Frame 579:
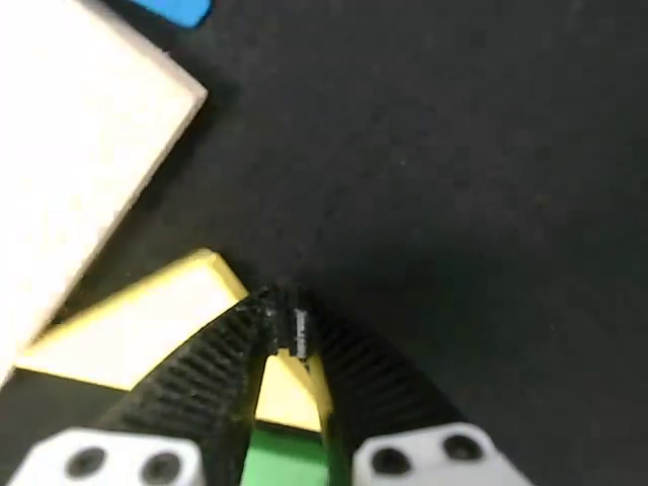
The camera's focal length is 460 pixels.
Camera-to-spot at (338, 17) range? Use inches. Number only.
3.7
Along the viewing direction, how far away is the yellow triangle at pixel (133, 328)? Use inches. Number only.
5.3
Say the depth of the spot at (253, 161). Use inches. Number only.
4.4
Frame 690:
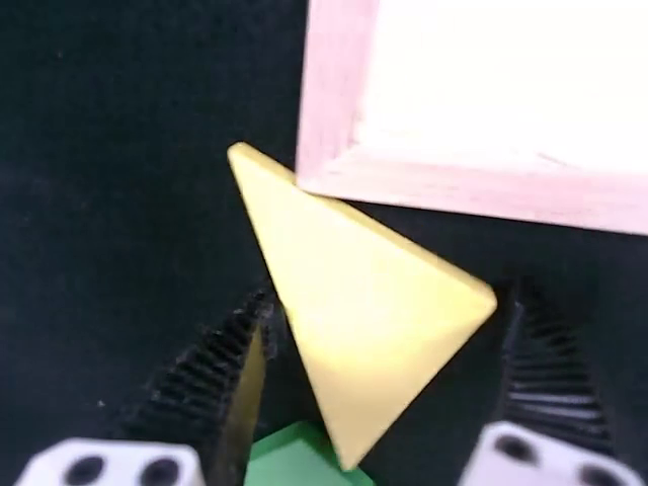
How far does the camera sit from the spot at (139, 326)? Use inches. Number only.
5.3
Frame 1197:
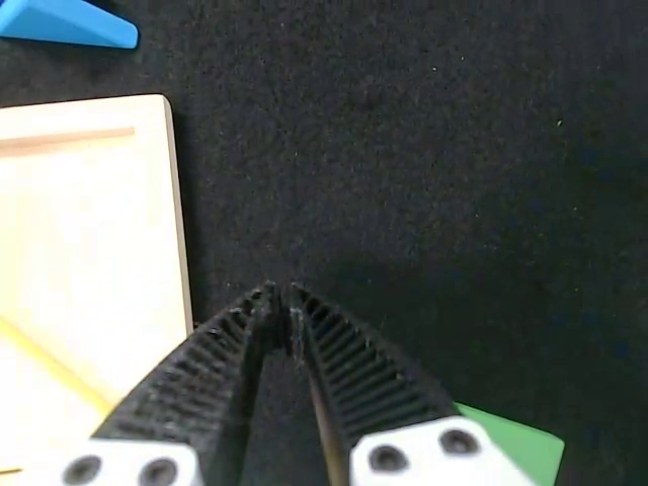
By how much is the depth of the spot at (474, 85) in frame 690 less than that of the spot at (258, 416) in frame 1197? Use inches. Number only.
2.3
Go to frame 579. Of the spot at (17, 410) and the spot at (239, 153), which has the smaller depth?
spot at (239, 153)
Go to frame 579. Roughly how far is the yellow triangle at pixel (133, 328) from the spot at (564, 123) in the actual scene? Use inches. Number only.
5.0
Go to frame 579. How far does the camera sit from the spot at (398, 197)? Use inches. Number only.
4.5
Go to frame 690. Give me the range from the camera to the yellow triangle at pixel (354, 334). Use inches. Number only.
4.8
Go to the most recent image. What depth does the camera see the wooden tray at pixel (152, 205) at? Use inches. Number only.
6.0
